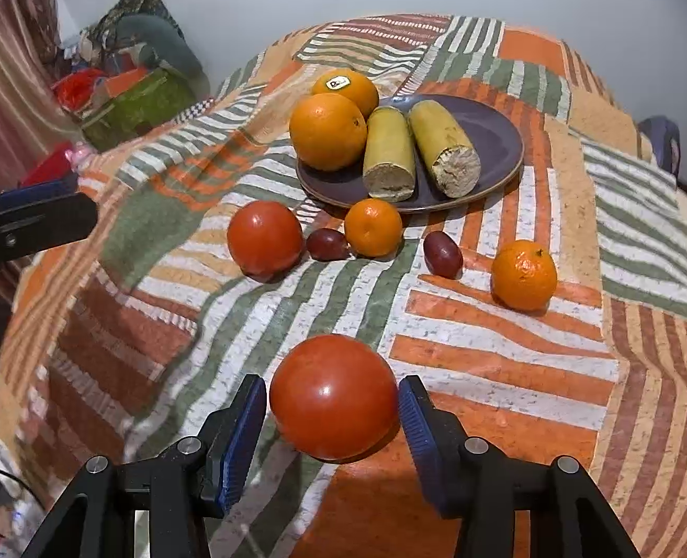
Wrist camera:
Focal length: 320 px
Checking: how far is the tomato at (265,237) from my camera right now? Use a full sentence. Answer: Seen from the camera, the tomato at (265,237) lies at a depth of 178 mm.
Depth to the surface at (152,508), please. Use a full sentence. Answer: The distance between the lens and the surface at (152,508) is 46 mm.
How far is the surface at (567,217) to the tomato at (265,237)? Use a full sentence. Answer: In the real scene, the surface at (567,217) and the tomato at (265,237) are separated by 198 mm, point to point.
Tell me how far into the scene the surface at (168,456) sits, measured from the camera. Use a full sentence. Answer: In this image, the depth of the surface at (168,456) is roughly 64 mm.
